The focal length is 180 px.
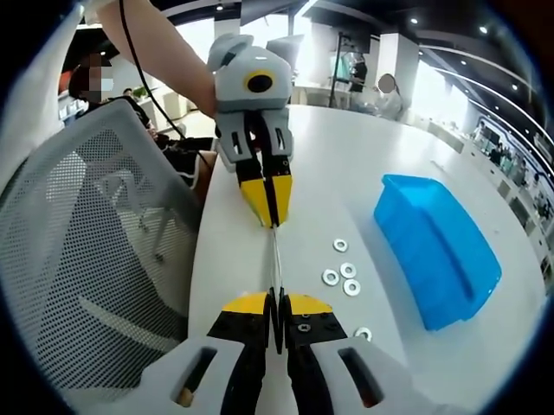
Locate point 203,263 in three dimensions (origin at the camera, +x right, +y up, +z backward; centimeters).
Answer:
(-6.4, -4.4, -14.4)

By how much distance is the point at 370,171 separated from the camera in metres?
0.277

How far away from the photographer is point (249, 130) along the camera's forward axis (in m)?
0.182

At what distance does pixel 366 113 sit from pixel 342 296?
226.7 cm

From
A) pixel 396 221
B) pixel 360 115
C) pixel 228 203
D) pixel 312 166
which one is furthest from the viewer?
pixel 360 115

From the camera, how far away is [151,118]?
85.62 inches

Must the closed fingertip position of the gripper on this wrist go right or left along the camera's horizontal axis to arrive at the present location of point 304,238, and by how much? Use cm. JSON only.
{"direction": "right", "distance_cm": 2.1}

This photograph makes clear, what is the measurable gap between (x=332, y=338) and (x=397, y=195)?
0.463 ft

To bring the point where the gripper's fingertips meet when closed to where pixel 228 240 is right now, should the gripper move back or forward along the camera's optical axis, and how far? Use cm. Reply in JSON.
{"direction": "forward", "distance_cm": 3.8}

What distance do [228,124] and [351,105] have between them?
93.51 inches

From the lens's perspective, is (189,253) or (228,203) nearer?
(228,203)

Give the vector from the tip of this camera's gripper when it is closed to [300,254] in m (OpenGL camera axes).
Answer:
(0.016, 0.025, -0.030)

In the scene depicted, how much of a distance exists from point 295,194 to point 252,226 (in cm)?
7.1

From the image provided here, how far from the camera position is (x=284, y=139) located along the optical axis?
177 mm

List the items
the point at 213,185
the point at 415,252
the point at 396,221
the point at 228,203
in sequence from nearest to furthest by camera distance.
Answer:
1. the point at 415,252
2. the point at 396,221
3. the point at 228,203
4. the point at 213,185

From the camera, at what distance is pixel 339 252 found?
15.7 cm

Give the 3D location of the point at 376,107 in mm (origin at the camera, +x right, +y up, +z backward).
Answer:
(1233, 1309, -1767)

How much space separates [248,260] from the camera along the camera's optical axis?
0.490ft

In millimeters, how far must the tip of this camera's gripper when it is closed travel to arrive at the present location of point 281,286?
8

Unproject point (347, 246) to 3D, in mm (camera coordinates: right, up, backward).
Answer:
(65, -33, -162)

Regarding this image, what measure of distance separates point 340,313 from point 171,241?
0.221 m

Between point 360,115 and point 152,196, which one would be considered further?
point 360,115

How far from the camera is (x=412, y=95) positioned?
2.624m

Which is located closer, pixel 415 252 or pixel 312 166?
pixel 415 252

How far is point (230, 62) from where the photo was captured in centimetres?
11.6

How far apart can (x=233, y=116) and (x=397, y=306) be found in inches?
9.29

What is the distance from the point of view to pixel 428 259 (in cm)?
10.7
